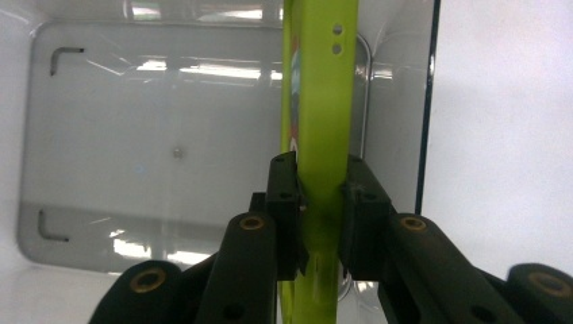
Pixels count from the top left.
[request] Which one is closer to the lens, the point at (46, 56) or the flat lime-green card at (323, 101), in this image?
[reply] the flat lime-green card at (323, 101)
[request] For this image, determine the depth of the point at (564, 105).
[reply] about 161 mm
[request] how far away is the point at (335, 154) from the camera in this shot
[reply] about 80 mm
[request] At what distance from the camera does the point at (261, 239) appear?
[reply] about 64 mm
